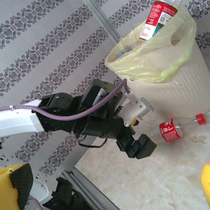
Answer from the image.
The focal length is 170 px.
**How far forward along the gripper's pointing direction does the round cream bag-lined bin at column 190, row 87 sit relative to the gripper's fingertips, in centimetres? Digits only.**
38

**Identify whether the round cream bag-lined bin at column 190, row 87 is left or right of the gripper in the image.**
right

